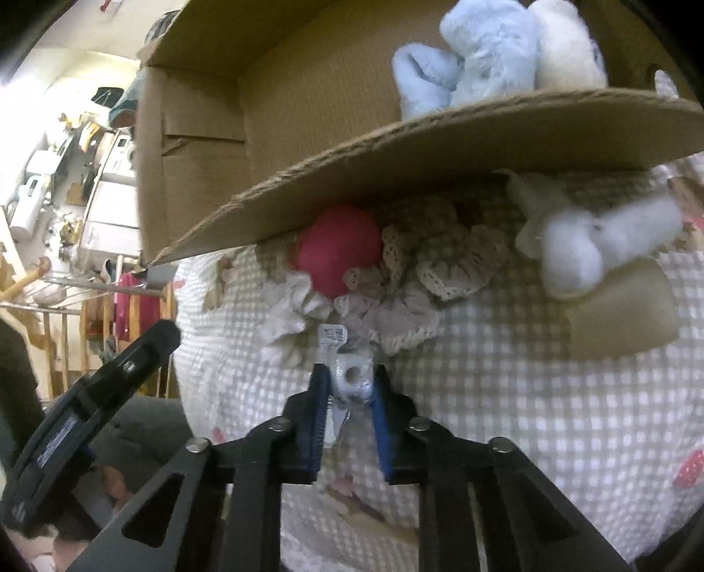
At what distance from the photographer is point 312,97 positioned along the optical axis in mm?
152

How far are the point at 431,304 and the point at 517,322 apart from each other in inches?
1.48

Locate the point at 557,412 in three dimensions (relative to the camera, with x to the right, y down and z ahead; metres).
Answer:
(0.073, 0.038, 0.069)

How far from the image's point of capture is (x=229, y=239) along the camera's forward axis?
0.14 meters

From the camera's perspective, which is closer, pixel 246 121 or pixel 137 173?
pixel 137 173

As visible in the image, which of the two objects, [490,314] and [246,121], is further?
[246,121]

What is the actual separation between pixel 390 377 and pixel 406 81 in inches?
5.43

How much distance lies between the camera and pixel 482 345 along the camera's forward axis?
0.10 m

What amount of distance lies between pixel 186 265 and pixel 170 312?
1159mm

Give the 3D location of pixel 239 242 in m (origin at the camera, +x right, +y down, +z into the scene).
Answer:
(-0.076, -0.043, 0.171)

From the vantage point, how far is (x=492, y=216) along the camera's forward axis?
10.4 centimetres

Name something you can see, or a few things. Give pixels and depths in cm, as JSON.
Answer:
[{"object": "small white tag", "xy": [349, 378], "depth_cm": 10.9}]

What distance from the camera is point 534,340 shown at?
0.279 feet

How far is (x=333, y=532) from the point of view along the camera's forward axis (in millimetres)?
133

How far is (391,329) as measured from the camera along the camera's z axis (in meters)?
0.12

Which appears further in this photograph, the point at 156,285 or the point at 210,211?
the point at 156,285

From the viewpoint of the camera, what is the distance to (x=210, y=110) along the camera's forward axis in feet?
0.54

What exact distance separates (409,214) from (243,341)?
14.4 centimetres
